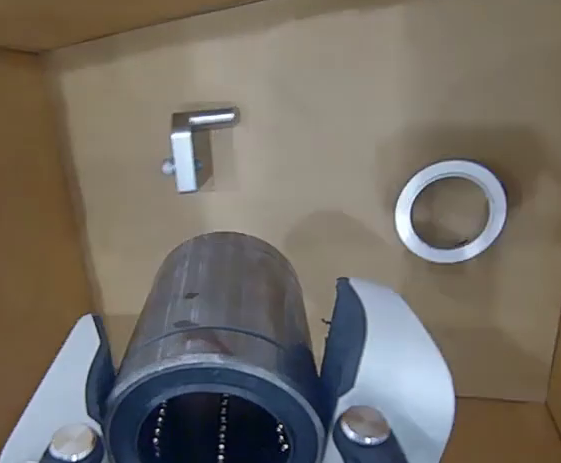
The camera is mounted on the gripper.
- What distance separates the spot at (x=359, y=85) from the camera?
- The depth is 25.5cm.
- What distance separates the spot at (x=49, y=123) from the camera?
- The depth is 29.5cm.
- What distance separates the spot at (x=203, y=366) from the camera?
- The depth is 9.3cm.
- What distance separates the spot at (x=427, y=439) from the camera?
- The depth is 8.6cm.
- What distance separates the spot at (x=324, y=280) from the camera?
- The depth is 28.1cm.
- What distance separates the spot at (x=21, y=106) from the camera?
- The depth is 27.4cm.
